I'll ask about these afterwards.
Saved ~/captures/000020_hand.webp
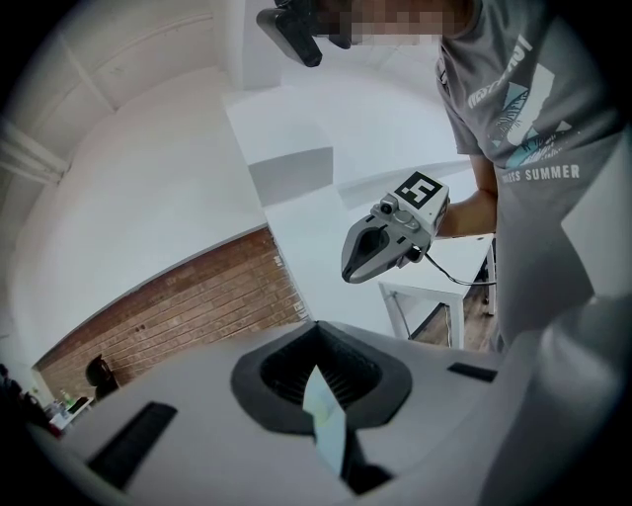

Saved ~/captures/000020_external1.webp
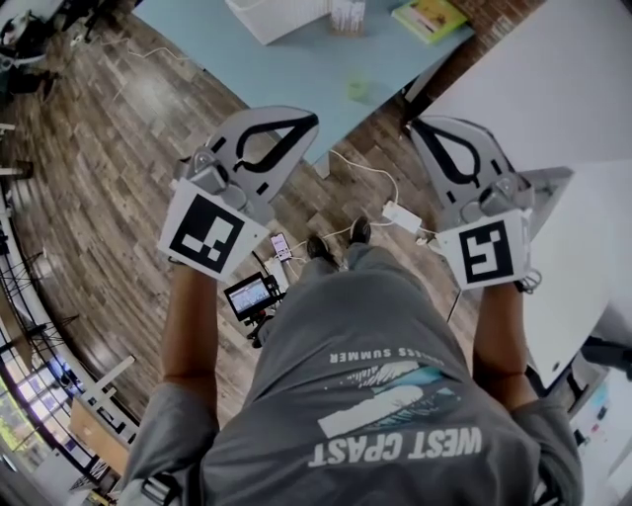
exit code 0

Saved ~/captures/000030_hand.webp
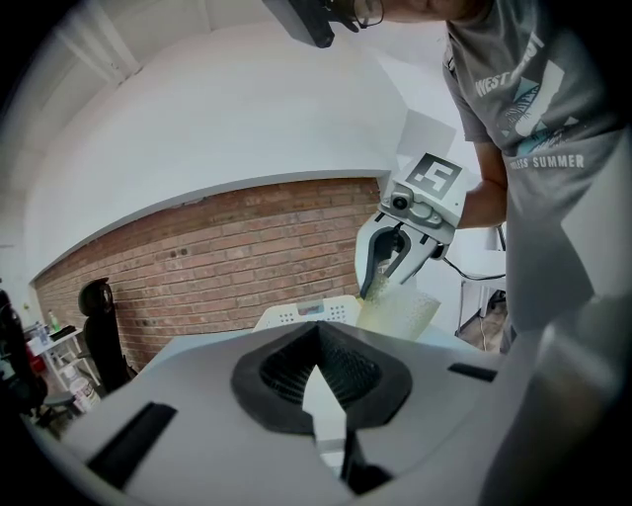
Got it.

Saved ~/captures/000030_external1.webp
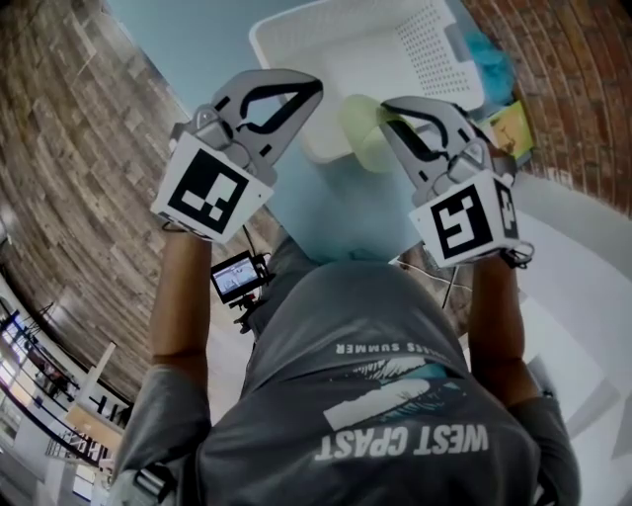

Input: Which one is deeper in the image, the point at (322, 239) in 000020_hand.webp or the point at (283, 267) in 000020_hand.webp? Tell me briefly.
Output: Probably the point at (283, 267) in 000020_hand.webp.
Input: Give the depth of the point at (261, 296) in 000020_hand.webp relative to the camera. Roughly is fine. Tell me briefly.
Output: I'd say 824 millimetres.
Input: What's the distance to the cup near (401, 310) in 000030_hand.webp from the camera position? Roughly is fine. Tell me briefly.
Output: About 137 millimetres from the camera.
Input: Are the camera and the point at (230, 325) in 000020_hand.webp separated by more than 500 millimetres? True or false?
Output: true
